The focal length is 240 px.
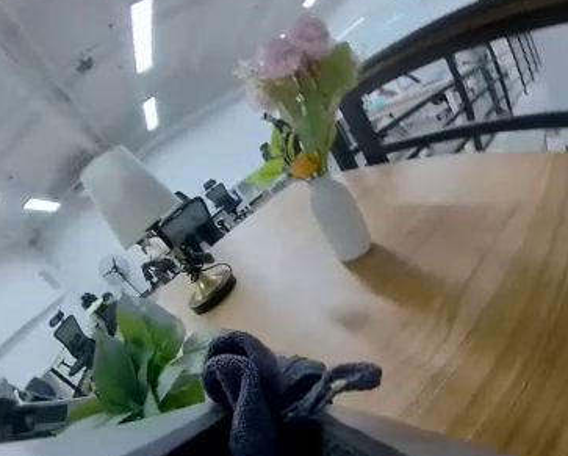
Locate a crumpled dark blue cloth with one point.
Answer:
[262, 405]

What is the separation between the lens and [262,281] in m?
0.452

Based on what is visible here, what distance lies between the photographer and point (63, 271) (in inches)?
159.77

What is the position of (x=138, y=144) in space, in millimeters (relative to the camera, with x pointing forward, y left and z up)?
(4740, 3132, 1953)

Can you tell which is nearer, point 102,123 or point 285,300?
point 285,300

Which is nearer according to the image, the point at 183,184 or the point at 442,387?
the point at 442,387

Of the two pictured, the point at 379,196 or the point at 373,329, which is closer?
the point at 373,329

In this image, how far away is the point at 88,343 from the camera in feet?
7.963

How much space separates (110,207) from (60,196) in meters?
5.685

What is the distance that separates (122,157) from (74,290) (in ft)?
19.913

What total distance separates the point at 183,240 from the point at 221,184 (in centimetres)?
346.5

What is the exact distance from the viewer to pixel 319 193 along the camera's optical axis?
0.316 metres

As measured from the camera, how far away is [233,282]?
511mm

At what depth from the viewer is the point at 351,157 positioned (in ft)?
2.887

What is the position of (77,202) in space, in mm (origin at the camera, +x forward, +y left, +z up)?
(4122, 4344, 756)

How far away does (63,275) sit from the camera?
13.325 ft

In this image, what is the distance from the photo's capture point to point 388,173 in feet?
1.877

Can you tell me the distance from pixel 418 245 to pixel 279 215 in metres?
0.556
